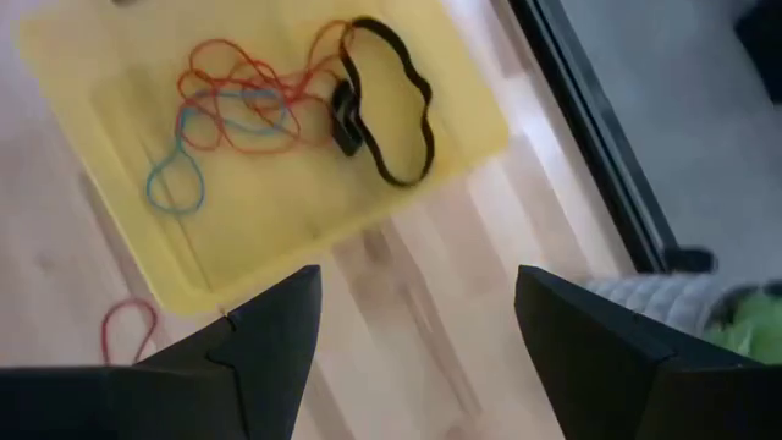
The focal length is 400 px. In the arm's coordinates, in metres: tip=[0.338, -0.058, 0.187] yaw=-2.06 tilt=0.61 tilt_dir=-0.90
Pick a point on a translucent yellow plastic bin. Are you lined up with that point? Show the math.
Translucent yellow plastic bin: pixel (291, 201)
Where the gripper would land if lowered vertically: (331, 294)
Gap right in the picture ≈ -0.032 m
Gap up in the picture ≈ 0.069 m
Picture right, in the arm's axes = (cos(yaw), sin(yaw)) = (cos(-2.06), sin(-2.06)) = (-0.470, -0.883)
Picture up, in the arm's axes = (-sin(yaw), cos(yaw)) = (0.883, -0.470)
Move = gap right × picture right + gap up × picture up = -0.032 × (-0.470, -0.883) + 0.069 × (0.883, -0.470) = (0.076, -0.004) m
Target = tip + move = (0.338, -0.058) + (0.076, -0.004) = (0.414, -0.062) m
Distance to move = √(0.076² + (-0.004)²) = 0.076 m
Lined up (within 0.02 m)? 0.076 ≥ 0.02, so no
